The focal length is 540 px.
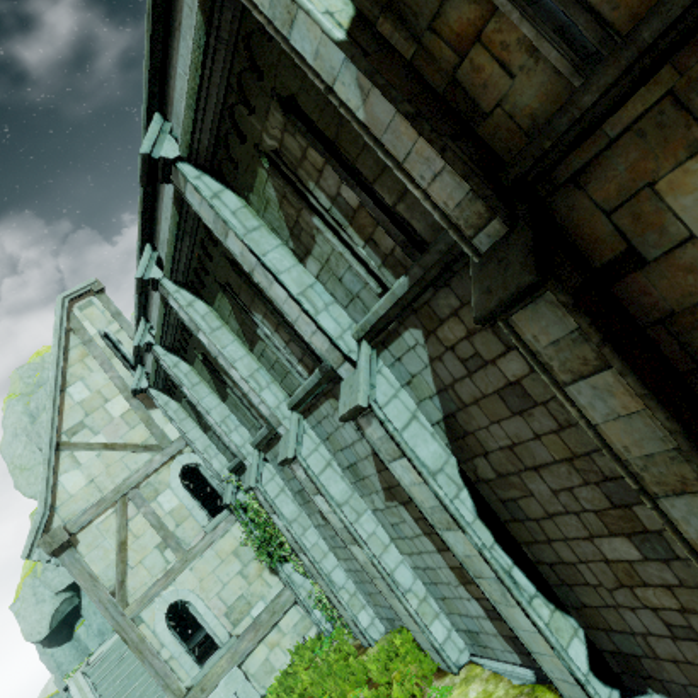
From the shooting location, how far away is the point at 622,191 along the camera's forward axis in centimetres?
385

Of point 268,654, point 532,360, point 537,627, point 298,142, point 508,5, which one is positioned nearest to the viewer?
point 508,5

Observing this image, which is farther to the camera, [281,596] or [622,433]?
[281,596]

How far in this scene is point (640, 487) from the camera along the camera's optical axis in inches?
177

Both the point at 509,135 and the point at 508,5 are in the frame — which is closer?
the point at 508,5

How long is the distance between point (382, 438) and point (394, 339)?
1387mm

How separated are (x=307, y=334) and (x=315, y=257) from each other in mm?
1158

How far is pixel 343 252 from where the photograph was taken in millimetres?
6820

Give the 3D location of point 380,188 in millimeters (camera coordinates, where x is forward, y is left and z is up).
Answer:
(5654, -341, 1725)

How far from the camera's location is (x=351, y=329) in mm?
7561

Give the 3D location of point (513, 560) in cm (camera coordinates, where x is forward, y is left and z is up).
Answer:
(718, -212, -269)

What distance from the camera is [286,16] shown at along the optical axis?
463cm

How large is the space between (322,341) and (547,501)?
3499mm

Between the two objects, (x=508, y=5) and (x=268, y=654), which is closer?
(x=508, y=5)

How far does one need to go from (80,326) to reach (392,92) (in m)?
16.4

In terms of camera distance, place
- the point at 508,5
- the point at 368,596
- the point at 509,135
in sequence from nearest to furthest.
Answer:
the point at 508,5
the point at 509,135
the point at 368,596

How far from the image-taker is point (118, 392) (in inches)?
698

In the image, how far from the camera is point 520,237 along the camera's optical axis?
164 inches

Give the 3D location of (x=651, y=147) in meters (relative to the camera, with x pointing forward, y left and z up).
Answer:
(3.54, -2.08, 1.39)

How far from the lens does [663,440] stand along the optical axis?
4100mm

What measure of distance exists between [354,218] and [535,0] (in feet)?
10.0

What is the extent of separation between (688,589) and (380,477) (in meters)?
4.94

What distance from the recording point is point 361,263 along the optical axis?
22.3ft
